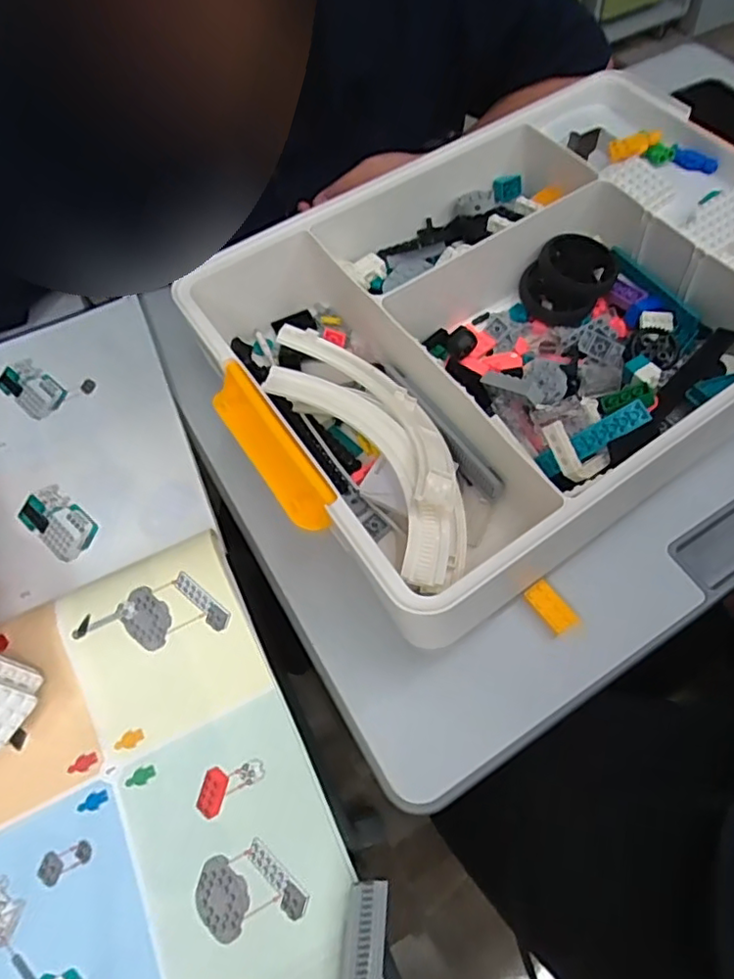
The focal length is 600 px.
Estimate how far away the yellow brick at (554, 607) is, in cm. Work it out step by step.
Endpoints: (531, 585), (570, 630)
True size ≈ 3.7 cm
Size in pixels = √((570 − 531)² + (630 − 585)²) = 60 px
Distance = focal length × true size ÷ size in pixels = 600 × 3.7 ÷ 60 = 37.0 cm
